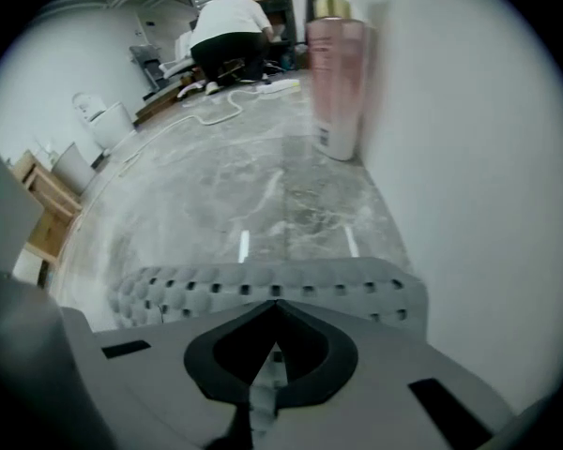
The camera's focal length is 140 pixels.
**Question:** Determine whether the spot at pixel (x=277, y=303) is positioned at a distance of less than 5 cm from the camera. (yes/no)
**Answer:** no

**Question:** How far off is the spot at pixel (x=346, y=222) from whoever took this picture (centimeters)?
**Answer:** 15 cm

**Question:** Which is closest to the camera between the spot at pixel (x=169, y=290) and the spot at pixel (x=215, y=219)?
**Answer:** the spot at pixel (x=169, y=290)

**Question:** What distance is the spot at pixel (x=317, y=192) from the camera at (centimeters)?
**Answer:** 18 cm

**Question:** Give the depth of the spot at pixel (x=232, y=231) relative to the camera. Report lengths in centimeters.
**Answer:** 16 cm

**Question:** how far apart the spot at pixel (x=169, y=290) and the spot at pixel (x=215, y=219)
Report lengths in centimeters.
**Answer:** 10 cm

